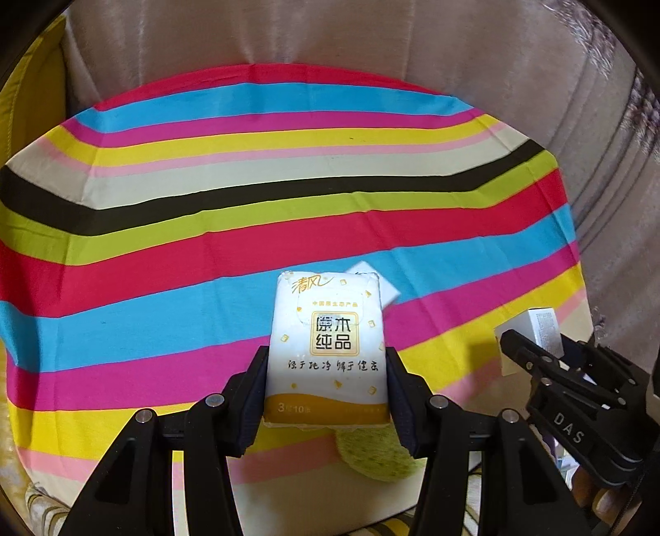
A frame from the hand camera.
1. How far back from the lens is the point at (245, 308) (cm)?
20.6 cm
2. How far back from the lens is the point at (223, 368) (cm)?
17.4 cm
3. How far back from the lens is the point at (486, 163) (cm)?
37.6 cm
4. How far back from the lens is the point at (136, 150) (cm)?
27.1 cm
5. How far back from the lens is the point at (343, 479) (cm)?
13.9 cm
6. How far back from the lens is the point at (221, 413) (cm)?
6.8 cm
